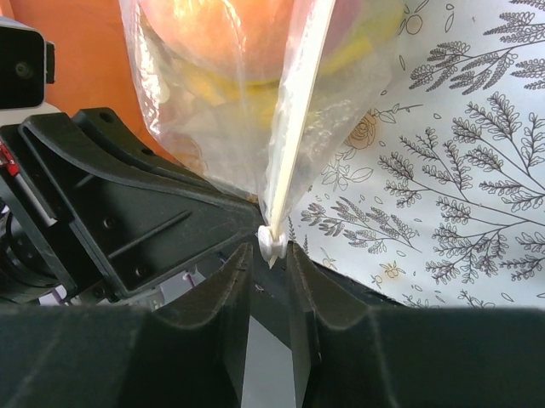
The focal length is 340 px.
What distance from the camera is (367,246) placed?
236mm

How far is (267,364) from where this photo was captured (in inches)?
16.78

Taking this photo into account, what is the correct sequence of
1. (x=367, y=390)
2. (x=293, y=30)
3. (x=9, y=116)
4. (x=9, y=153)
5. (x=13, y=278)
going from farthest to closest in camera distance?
(x=13, y=278) > (x=9, y=116) > (x=9, y=153) > (x=293, y=30) > (x=367, y=390)

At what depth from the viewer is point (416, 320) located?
0.03 metres

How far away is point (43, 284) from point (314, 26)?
211 mm

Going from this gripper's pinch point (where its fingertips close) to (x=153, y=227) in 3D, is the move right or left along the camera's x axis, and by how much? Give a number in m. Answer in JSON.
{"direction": "left", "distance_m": 0.057}

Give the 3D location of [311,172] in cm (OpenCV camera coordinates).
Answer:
(1.7, -1.5, 14.9)

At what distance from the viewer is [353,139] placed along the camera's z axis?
22.2cm

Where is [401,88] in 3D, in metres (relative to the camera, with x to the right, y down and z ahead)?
(0.072, -0.066, 0.185)

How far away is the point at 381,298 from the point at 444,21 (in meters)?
0.17

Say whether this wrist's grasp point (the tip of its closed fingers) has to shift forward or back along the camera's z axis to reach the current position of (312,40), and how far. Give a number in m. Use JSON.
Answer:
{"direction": "back", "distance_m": 0.052}

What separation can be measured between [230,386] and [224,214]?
0.09 meters

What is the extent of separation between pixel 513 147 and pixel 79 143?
20.3cm

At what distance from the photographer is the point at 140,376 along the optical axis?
3.8cm

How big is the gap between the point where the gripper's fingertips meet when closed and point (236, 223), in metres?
0.02

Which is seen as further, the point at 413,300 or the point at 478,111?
the point at 413,300

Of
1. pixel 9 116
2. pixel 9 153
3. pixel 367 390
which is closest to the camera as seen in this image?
pixel 367 390

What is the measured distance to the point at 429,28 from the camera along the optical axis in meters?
0.17

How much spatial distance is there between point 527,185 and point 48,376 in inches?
7.12

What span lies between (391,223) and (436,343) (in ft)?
0.63

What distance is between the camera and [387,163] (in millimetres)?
205

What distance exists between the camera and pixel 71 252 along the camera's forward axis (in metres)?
0.17

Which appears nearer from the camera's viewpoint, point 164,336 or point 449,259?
point 164,336

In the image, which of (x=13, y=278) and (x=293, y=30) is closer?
(x=293, y=30)

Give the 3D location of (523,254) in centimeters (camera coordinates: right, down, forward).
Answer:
(11.8, 2.2, 15.6)

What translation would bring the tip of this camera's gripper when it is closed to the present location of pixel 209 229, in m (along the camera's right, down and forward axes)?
(-0.029, -0.008, 0.012)

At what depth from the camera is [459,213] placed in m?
0.18
